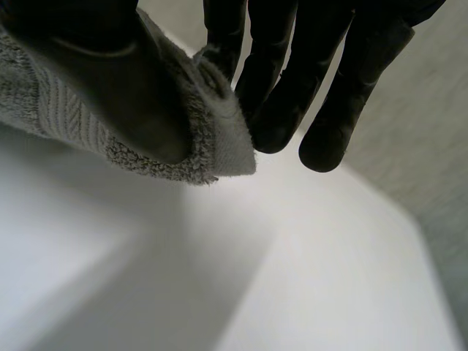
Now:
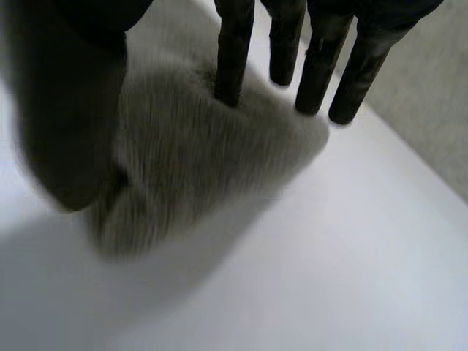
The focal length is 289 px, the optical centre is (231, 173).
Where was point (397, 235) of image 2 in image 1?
[302, 210]
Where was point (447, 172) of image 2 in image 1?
[355, 163]
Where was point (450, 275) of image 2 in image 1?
[349, 235]
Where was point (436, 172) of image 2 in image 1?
[346, 165]
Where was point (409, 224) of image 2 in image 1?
[314, 202]
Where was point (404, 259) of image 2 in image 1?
[308, 226]
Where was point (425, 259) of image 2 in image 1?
[327, 225]
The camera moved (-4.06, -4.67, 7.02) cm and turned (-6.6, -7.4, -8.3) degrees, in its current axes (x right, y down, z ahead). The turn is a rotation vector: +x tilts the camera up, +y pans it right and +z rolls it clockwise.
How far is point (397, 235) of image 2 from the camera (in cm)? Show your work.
Match in image 1: (302, 210)
Lens distortion: small
Corrected for the turn = (302, 210) rotated by (6.6, 7.4, 8.3) degrees = (338, 190)
Disparity in x = 338 - 397 = -59 px
Pixels from centre = 338 - 231 = 107 px
Depth = (focal length × move right - pixels from centre × move ahead) / disparity = (289 × (-4.06) - 107 × 7.02) / (-59) = (-1173.34 - 751.14) / (-59) = -1924.48 / (-59) = 32.6 cm
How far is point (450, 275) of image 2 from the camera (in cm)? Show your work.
Match in image 1: (349, 235)
Lens distortion: small
Corrected for the turn = (349, 235) rotated by (6.6, 7.4, 8.3) degrees = (383, 223)
Disparity in x = 383 - 450 = -67 px
Pixels from centre = 383 - 231 = 152 px
Depth = (focal length × move right - pixels from centre × move ahead) / disparity = (289 × (-4.06) - 152 × 7.02) / (-67) = (-1173.34 - 1067.04) / (-67) = -2240.38 / (-67) = 33.4 cm
